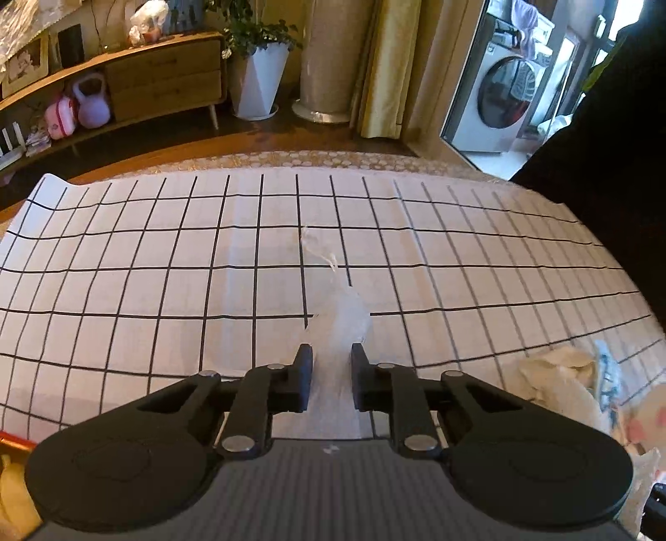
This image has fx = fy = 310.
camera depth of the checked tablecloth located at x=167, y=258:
0.248 m.
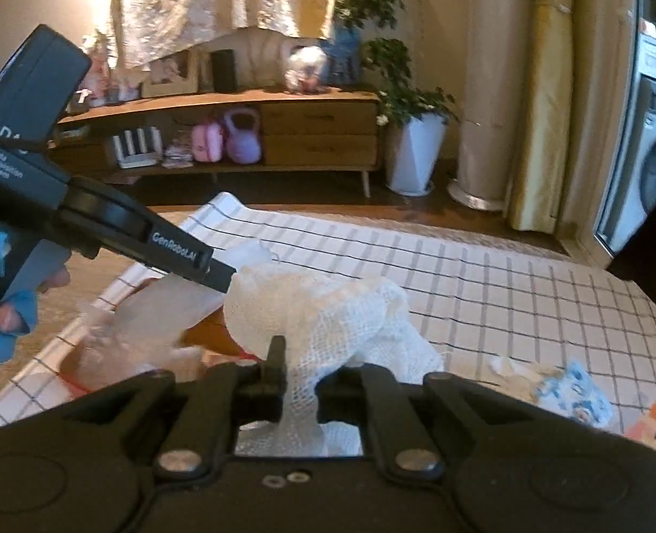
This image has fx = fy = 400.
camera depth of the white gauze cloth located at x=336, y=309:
0.114 m.
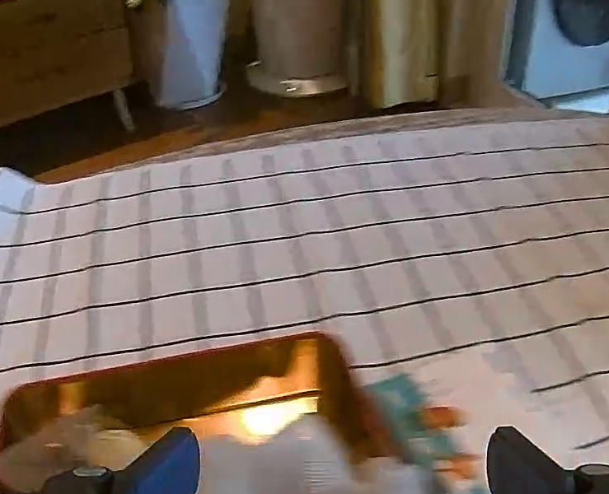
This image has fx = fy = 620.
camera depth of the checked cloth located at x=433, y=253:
0.465 m.
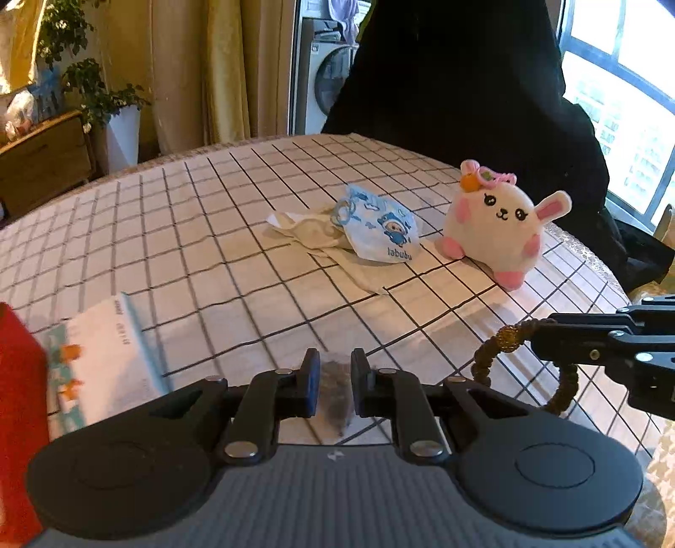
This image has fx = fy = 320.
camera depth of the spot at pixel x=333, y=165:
0.455 m.
